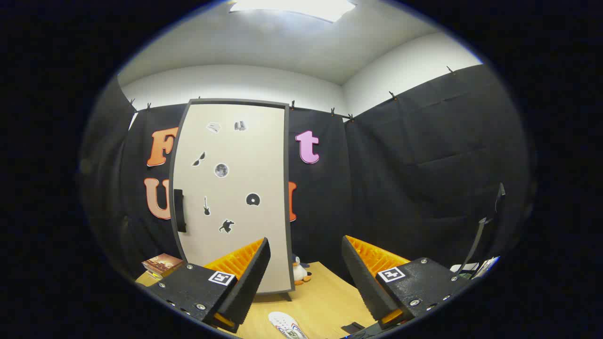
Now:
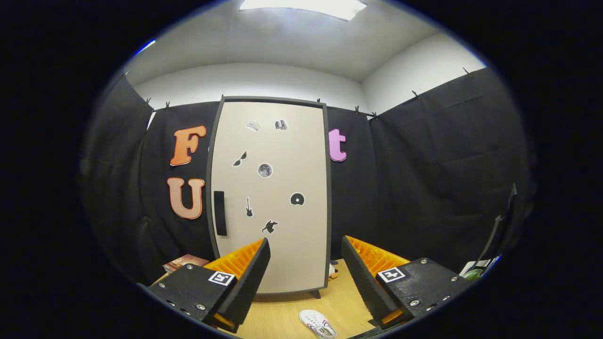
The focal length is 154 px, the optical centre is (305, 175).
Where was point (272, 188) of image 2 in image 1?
[228, 188]
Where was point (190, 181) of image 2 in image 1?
[164, 182]
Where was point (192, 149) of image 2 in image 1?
[167, 151]
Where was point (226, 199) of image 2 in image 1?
[185, 197]
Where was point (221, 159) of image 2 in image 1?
[181, 159]
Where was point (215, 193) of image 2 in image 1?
[175, 191]
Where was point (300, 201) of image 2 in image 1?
[256, 202]
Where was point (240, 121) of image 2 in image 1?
[202, 123]
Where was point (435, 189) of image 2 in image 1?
[412, 191]
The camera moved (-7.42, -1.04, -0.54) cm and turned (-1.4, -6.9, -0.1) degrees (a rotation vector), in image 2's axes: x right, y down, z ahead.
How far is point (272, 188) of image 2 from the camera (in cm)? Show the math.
Same point in image 1: (228, 188)
Lens distortion: too large to triangulate
Depth ≈ 41.6 cm
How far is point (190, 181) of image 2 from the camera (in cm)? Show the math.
Same point in image 1: (164, 182)
Lens distortion: too large to triangulate
Depth ≈ 73.9 cm
